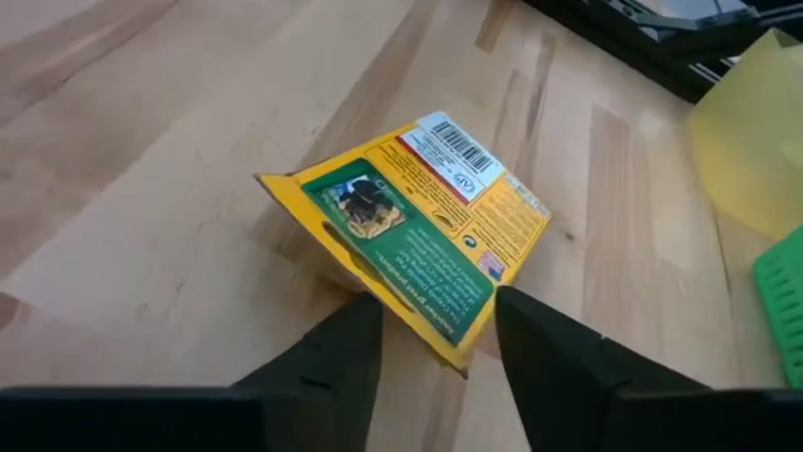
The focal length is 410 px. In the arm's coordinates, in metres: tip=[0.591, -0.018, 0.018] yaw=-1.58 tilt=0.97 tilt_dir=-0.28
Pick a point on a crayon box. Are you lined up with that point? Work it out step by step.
Crayon box: pixel (414, 239)
Going straight down, the gripper lands at: (421, 318)
Offset right in the image ≈ -0.002 m
Offset up in the image ≈ 0.027 m
Image right, in the arm's axes = (cos(yaw), sin(yaw)) = (cos(-1.58), sin(-1.58)) = (-0.009, -1.000)
Image up, in the arm's axes = (-sin(yaw), cos(yaw)) = (1.000, -0.009)
Move = offset right × image right + offset up × image up = -0.002 × (-0.009, -1.000) + 0.027 × (1.000, -0.009) = (0.027, 0.002) m
New position = tip + move = (0.591, -0.018) + (0.027, 0.002) = (0.618, -0.016) m
Distance to move = √(0.027² + 0.002²) = 0.027 m
Lined up (within 0.02 m)? 0.027 ≥ 0.02, so no
